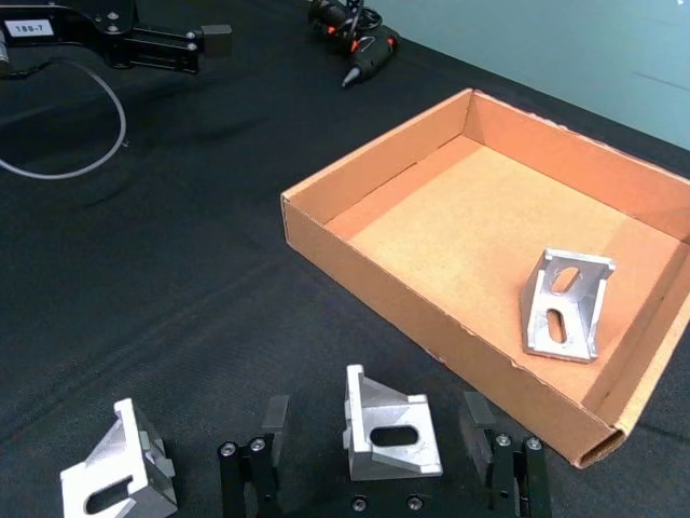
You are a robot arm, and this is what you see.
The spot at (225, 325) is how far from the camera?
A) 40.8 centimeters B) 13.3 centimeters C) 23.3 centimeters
C
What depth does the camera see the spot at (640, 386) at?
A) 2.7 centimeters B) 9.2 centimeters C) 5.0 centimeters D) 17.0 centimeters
D
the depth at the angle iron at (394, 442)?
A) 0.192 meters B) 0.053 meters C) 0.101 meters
A
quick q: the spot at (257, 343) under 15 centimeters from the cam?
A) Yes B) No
B
